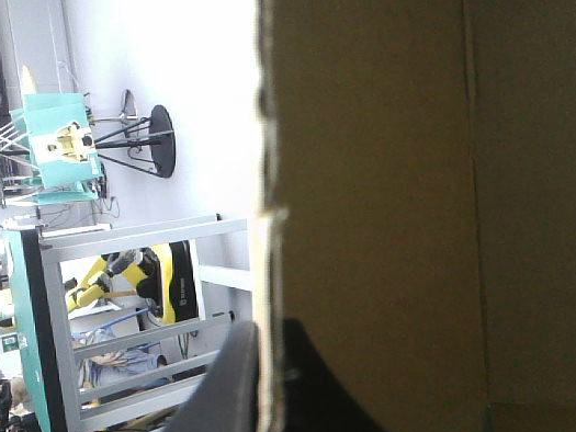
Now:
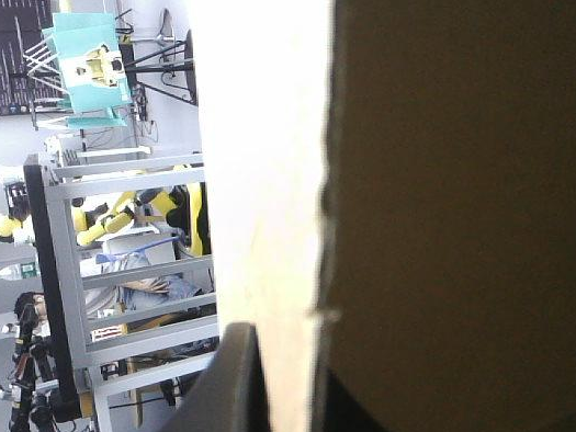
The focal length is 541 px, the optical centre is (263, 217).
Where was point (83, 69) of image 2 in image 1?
[54, 146]
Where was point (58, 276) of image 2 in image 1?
[54, 339]
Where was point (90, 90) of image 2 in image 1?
[61, 165]
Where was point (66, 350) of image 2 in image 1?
[62, 417]
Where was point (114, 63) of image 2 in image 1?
[85, 138]
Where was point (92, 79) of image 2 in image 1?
[63, 155]
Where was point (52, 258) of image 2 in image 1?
[47, 319]
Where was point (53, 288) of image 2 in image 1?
[49, 351]
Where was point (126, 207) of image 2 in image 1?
[98, 279]
